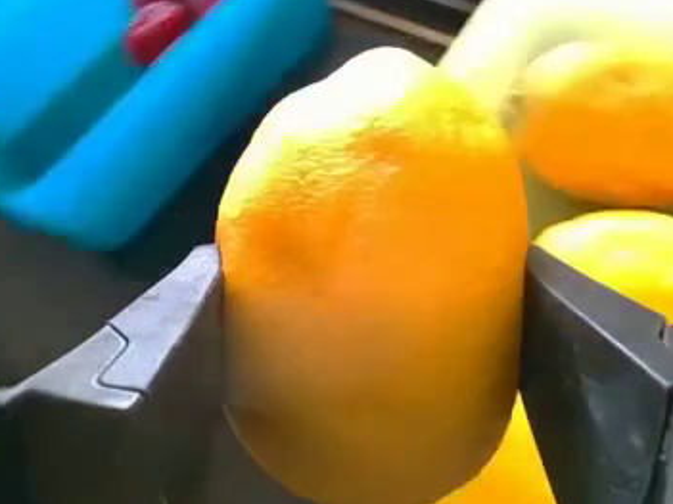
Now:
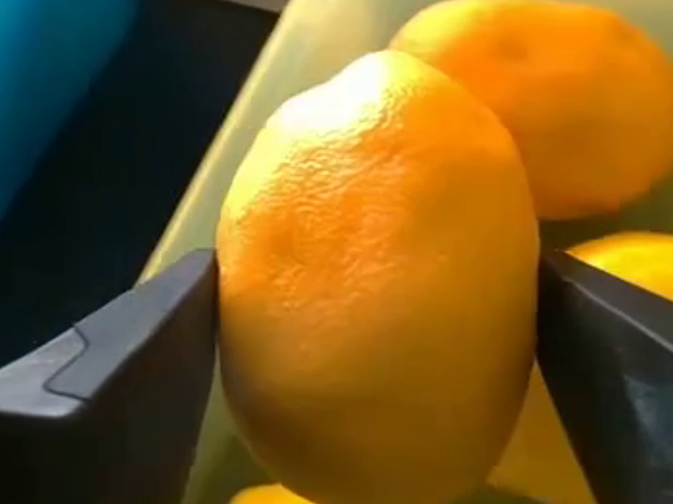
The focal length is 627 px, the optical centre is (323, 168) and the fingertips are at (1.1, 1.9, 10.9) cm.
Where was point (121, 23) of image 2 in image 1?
[315, 37]
